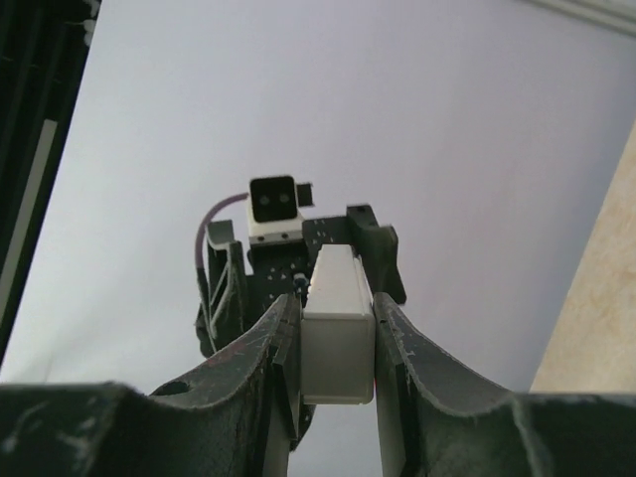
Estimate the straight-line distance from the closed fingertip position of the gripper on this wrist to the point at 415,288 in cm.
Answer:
63.8

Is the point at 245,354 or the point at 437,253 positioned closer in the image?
the point at 245,354

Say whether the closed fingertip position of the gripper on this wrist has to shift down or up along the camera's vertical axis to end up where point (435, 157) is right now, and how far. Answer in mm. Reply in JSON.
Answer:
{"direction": "up", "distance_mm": 163}

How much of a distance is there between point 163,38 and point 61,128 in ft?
6.196

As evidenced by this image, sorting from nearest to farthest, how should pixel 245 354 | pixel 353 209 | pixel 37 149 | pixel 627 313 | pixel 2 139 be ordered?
1. pixel 245 354
2. pixel 353 209
3. pixel 627 313
4. pixel 2 139
5. pixel 37 149

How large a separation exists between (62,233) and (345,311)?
85.3 cm

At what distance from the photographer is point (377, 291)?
29.1cm

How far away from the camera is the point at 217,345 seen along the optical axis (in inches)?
11.72

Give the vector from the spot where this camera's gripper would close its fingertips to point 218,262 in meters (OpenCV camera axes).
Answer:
(-0.080, -0.003, 0.177)

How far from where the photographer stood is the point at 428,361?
0.085 meters

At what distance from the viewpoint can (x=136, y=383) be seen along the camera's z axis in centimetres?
83.5

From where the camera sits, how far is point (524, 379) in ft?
2.462

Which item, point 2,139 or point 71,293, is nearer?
point 71,293

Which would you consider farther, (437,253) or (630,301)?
(437,253)

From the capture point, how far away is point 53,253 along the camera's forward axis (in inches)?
32.81

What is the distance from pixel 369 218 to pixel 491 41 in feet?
1.771

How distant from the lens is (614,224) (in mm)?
602

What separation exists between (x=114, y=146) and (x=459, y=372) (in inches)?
33.24

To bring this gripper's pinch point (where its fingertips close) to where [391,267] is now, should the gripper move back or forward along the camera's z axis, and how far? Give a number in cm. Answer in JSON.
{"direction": "forward", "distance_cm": 13.4}

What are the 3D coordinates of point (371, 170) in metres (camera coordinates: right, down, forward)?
(0.095, -0.119, 0.752)

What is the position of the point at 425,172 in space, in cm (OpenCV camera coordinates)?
(19.0, -11.6, 74.1)

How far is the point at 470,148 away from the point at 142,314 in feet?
2.191

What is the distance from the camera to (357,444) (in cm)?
79.6

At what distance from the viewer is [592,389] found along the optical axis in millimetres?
530

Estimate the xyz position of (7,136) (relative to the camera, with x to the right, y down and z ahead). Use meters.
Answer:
(-1.398, -0.460, 2.030)

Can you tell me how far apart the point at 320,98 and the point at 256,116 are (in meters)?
0.116

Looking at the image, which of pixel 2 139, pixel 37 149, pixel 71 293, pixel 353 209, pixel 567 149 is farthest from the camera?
pixel 37 149
